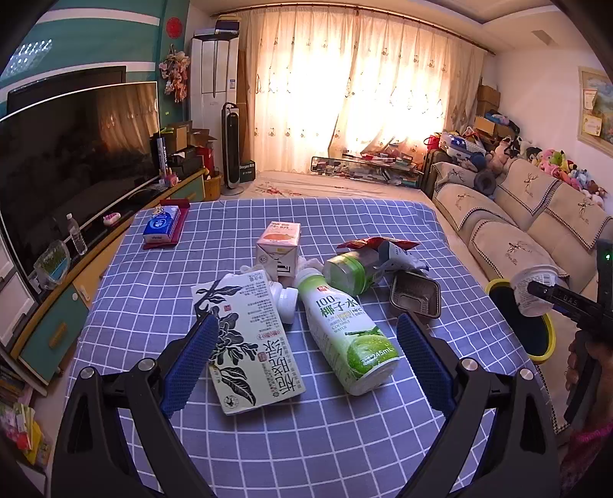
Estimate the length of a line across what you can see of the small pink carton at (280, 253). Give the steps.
Actual size ≈ 4.9 cm
Edges: (256, 251), (298, 255)
Size in pixels = √((298 − 256)² + (255 − 251)²) = 42 px
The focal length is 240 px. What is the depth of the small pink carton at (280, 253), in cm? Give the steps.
Distance from the camera = focal length × actual size / size in pixels = 240 × 4.9 / 42 = 28.0 cm
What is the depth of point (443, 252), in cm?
39.6
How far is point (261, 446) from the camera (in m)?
0.146
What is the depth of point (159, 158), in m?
1.531
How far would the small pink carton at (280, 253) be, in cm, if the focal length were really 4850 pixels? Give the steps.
Distance from the camera = focal length × actual size / size in pixels = 4850 × 4.9 / 42 = 565.8 cm
